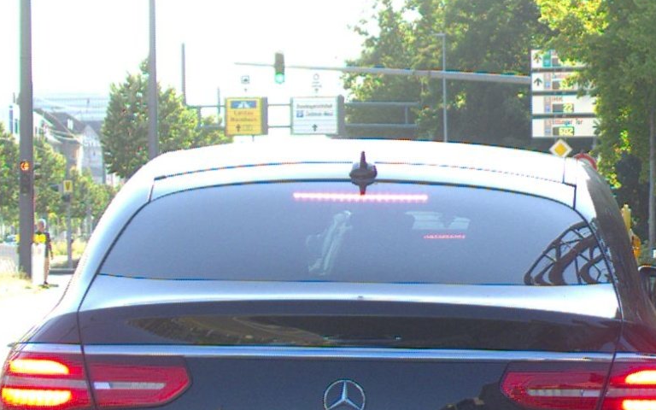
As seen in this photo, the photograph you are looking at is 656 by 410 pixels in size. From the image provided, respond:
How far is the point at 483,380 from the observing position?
23.0 ft

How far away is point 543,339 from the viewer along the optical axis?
7071 millimetres

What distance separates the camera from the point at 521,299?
23.6 ft

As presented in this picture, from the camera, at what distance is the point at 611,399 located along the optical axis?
7075 millimetres

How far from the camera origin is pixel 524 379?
6955 millimetres

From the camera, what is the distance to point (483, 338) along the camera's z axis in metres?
6.99
